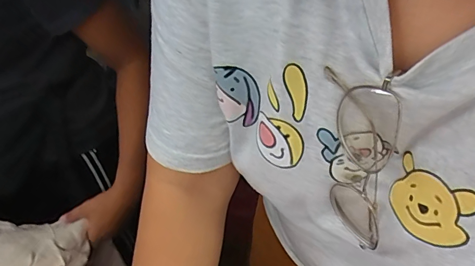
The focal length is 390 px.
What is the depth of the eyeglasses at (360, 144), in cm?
25.2
